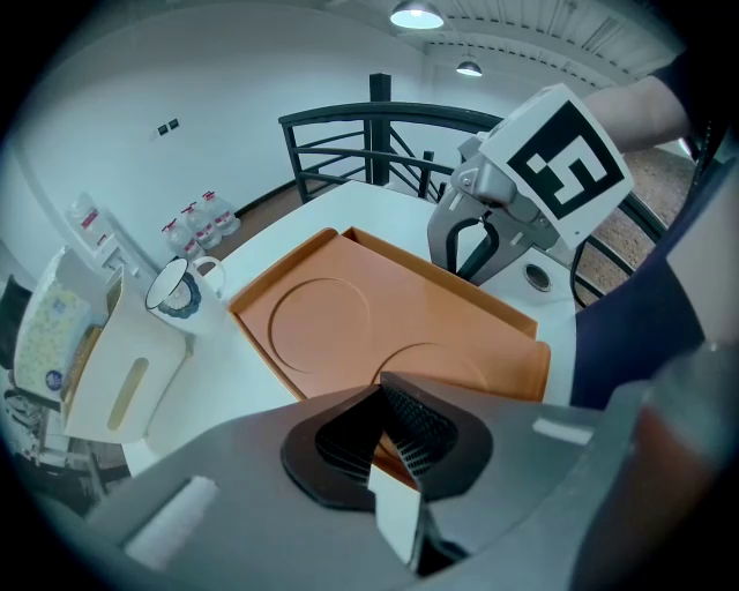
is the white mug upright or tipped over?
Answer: upright
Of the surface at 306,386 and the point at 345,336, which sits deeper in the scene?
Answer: the point at 345,336
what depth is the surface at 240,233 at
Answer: 68.8 inches
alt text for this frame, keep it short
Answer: Two grippers at a brown tray on a white table
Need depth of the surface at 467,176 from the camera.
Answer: 4.1 inches
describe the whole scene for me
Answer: A brown tray with circular outlines sits on a white table, with one gripper in the foreground and another carrying a black and white marker on the far side. A white mug and a cream bin holding a patterned packet are on the left. Behind the table there's a dark metal railing, a white wall and some clear bottles on the floor, and part of a person shows on the right.
